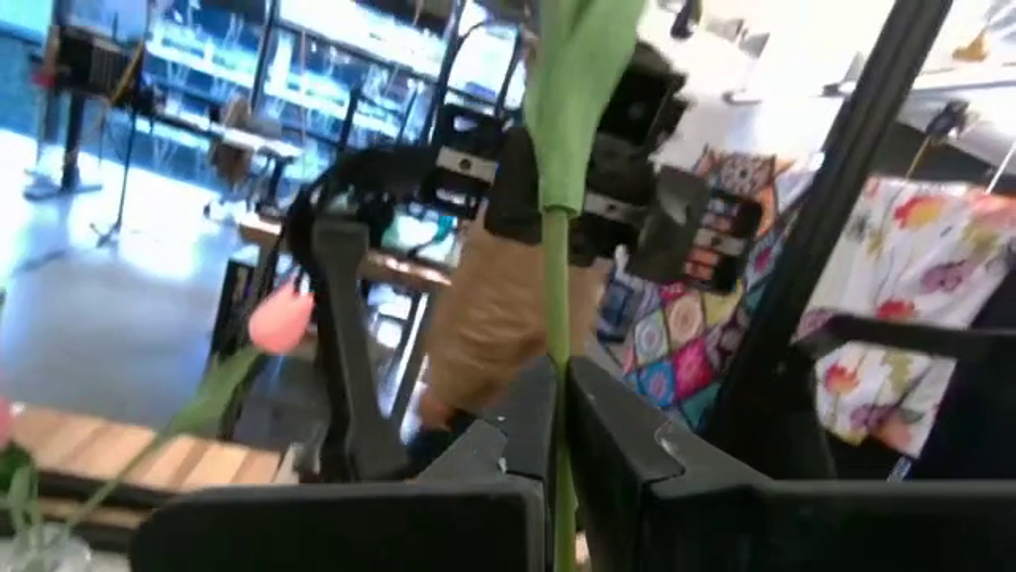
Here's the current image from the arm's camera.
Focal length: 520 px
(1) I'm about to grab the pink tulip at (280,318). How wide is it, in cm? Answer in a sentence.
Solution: From the image, the width of the pink tulip at (280,318) is estimated at 3.6 centimetres.
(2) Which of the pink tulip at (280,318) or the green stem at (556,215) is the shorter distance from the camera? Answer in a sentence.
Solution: In this photo, of the pink tulip at (280,318) and the green stem at (556,215), the one closer to the camera is the green stem.
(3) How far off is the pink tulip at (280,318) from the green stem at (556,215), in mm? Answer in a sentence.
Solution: The distance separating the green stem at (556,215) and the pink tulip at (280,318) is roughly 289 millimetres.
